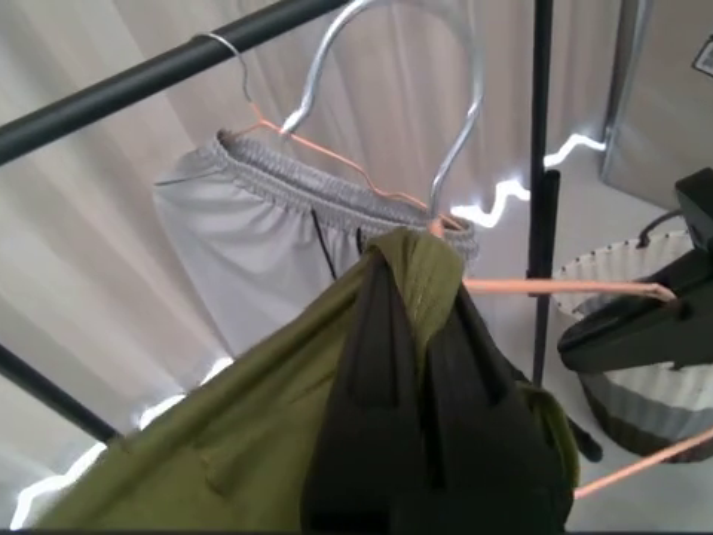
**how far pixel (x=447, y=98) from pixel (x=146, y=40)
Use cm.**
Around 86.5 cm, point to point.

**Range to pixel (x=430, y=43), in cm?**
Its depth is about 129.9 cm.

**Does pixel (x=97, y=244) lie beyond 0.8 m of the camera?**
Yep.

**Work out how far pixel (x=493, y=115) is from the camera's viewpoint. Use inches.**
Somewhere near 62.3 in.

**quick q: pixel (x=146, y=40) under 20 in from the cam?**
Nope.

